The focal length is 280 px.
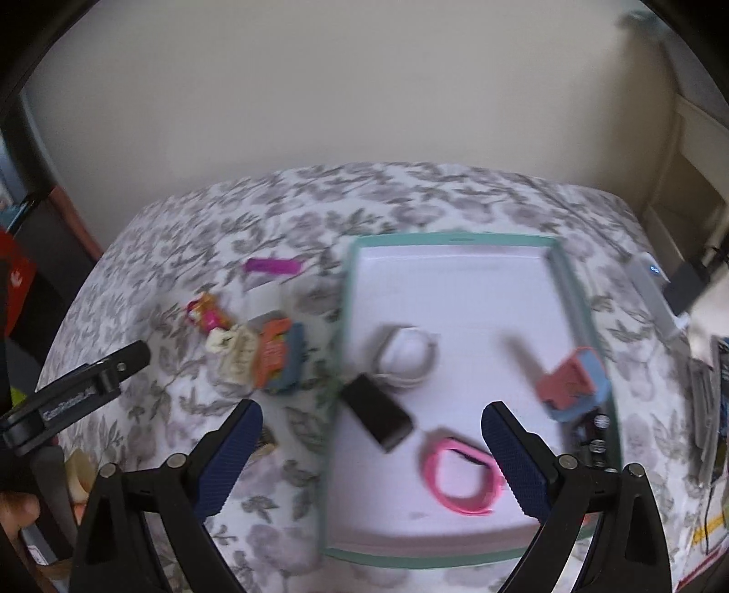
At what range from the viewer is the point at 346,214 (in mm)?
365

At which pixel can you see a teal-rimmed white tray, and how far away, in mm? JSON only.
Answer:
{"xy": [579, 292], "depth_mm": 218}

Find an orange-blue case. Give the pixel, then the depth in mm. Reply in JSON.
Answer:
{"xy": [280, 358], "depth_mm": 236}

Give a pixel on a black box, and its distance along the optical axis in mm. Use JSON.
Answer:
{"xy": [377, 410], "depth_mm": 178}

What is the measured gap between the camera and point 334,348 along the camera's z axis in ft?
0.843

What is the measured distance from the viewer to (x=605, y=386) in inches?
5.09

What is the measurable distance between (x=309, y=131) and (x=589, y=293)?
51.0 centimetres

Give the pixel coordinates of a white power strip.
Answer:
(651, 292)

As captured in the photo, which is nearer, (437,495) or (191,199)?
(437,495)

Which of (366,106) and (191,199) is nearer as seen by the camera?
(366,106)

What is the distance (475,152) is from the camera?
390 mm

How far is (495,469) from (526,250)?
23.3cm

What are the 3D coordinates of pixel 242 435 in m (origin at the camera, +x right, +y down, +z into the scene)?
(-0.045, 0.041, 0.087)

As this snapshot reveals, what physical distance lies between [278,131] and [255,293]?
0.372m

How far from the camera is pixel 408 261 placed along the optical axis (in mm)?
298

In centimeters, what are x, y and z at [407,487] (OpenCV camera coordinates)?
(2.8, 12.2, 18.1)

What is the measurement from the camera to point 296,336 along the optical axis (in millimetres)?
252

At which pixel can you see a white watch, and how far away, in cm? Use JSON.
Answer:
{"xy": [407, 353], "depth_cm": 24.1}

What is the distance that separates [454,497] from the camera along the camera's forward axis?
0.170 m

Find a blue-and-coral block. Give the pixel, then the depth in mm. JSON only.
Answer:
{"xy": [574, 383], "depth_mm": 149}

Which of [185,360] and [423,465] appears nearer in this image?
[423,465]

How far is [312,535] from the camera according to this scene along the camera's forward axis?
168 mm

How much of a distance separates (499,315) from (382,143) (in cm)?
36.4
